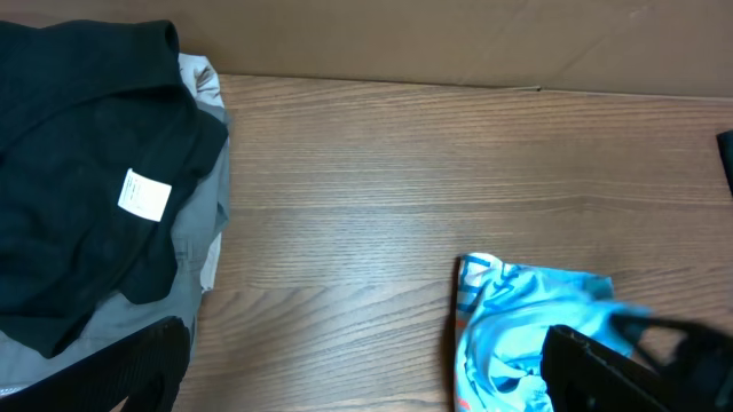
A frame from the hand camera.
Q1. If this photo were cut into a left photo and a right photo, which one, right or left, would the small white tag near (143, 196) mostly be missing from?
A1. right

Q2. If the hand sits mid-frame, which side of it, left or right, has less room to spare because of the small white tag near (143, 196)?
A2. left

